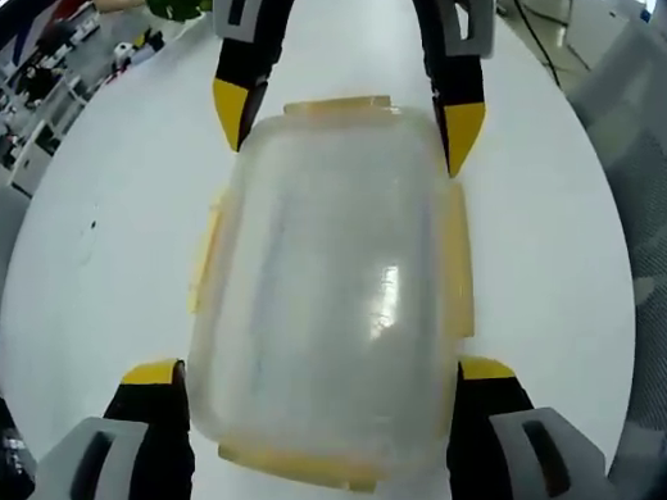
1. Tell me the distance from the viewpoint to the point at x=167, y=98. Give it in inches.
around 13.0 in
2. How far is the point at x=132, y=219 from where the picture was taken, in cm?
around 23.8 cm
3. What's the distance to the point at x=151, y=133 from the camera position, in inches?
around 11.6 in
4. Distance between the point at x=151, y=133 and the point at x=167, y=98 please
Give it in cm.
around 9.1 cm
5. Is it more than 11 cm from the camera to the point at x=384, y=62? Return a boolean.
true
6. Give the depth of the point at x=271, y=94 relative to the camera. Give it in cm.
around 26.4 cm
